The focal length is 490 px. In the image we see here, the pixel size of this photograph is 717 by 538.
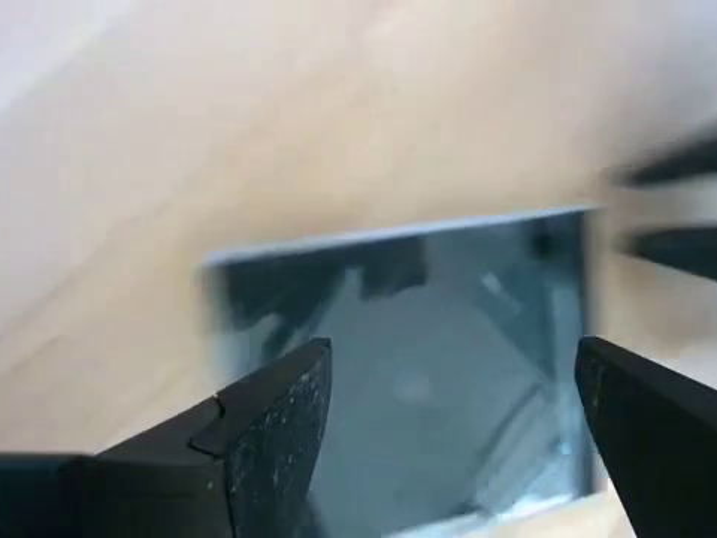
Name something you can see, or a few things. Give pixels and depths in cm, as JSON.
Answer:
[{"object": "grey jewel case", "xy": [408, 359], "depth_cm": 18.6}]

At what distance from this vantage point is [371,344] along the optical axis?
0.183 metres

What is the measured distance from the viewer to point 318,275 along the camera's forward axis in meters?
0.176

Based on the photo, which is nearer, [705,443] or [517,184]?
[705,443]

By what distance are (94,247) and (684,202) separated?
0.231 metres

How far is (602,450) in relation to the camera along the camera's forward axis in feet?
0.292

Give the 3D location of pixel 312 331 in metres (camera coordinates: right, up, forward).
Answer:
(-0.016, -0.023, 0.178)

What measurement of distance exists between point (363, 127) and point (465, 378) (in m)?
0.105

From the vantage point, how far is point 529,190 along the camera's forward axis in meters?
0.186

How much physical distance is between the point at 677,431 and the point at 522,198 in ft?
0.427

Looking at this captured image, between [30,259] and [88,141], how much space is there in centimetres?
4.1

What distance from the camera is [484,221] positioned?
184mm

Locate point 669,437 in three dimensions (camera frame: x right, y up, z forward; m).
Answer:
(0.047, -0.025, 0.069)

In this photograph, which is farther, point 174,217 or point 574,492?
point 574,492

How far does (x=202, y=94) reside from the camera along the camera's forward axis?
0.160m

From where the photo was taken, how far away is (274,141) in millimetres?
166

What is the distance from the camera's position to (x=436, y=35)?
17.1cm

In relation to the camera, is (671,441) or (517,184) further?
(517,184)
